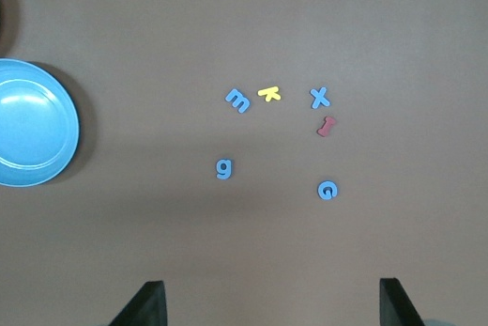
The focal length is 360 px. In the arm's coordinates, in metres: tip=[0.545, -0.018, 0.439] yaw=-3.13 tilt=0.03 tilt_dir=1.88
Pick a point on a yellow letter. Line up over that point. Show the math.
Yellow letter: pixel (269, 93)
Going straight down, the gripper lands at: (285, 148)
Gap right in the picture ≈ -0.024 m
Gap up in the picture ≈ 0.090 m
Picture right, in the arm's axes = (cos(yaw), sin(yaw)) = (cos(-3.13), sin(-3.13)) = (-1.000, -0.012)
Picture up, in the arm's axes = (-sin(yaw), cos(yaw)) = (0.012, -1.000)
Move = gap right · picture right + gap up · picture up = -0.024 · (-1.000, -0.012) + 0.090 · (0.012, -1.000) = (0.025, -0.090) m
Goal = tip + move = (0.545, -0.018) + (0.025, -0.090) = (0.570, -0.108) m
Distance to move = √(0.025² + (-0.090)²) = 0.093 m
Already lined up (within 0.02 m)? 0.093 ≥ 0.02, so no
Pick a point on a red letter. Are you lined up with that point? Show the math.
Red letter: pixel (326, 126)
Going straight down, the gripper lands at: (285, 148)
Gap right in the picture ≈ 0.066 m
Gap up in the picture ≈ 0.036 m
Picture right, in the arm's axes = (cos(yaw), sin(yaw)) = (cos(-3.13), sin(-3.13)) = (-1.000, -0.012)
Picture up, in the arm's axes = (-sin(yaw), cos(yaw)) = (0.012, -1.000)
Move = gap right · picture right + gap up · picture up = 0.066 · (-1.000, -0.012) + 0.036 · (0.012, -1.000) = (-0.066, -0.037) m
Goal = tip + move = (0.545, -0.018) + (-0.066, -0.037) = (0.479, -0.055) m
Distance to move = √((-0.066)² + (-0.037)²) = 0.076 m
Lined up (within 0.02 m)? 0.076 ≥ 0.02, so no
